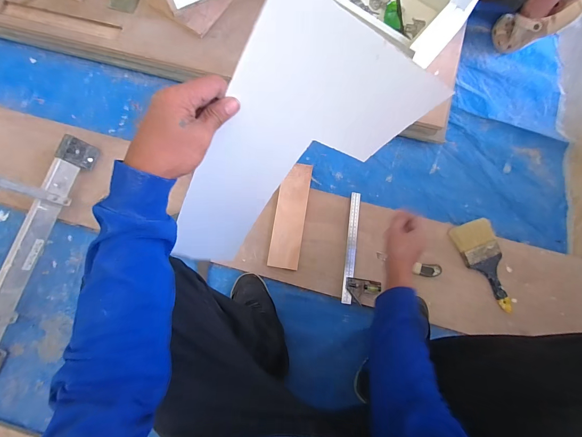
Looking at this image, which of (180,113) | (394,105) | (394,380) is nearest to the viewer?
(180,113)

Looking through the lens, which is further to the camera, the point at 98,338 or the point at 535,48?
the point at 535,48

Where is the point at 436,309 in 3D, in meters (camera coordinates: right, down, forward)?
(0.379, 0.237, 0.769)

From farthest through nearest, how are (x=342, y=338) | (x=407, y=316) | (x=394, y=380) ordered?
(x=342, y=338), (x=407, y=316), (x=394, y=380)

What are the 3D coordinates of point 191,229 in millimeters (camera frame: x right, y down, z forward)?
(-163, 19, 488)

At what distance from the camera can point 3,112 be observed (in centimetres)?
91.3

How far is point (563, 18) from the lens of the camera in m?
0.792

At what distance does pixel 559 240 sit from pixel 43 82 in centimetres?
162.1

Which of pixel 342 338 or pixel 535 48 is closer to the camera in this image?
pixel 342 338

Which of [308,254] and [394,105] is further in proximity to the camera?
[308,254]

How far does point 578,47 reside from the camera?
98.5 cm

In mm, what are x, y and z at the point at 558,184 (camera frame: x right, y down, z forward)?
(790, -100, 874)

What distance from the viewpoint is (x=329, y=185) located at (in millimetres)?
877

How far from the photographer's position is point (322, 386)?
766 millimetres

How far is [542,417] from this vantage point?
0.369m

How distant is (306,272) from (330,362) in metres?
0.241

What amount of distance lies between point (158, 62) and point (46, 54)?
1.251ft

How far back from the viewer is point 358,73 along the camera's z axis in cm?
31.4

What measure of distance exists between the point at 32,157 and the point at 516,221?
140.2 cm

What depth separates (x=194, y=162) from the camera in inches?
12.27

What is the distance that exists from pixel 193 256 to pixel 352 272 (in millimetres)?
428

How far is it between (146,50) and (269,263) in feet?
2.446

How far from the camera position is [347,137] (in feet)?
1.280
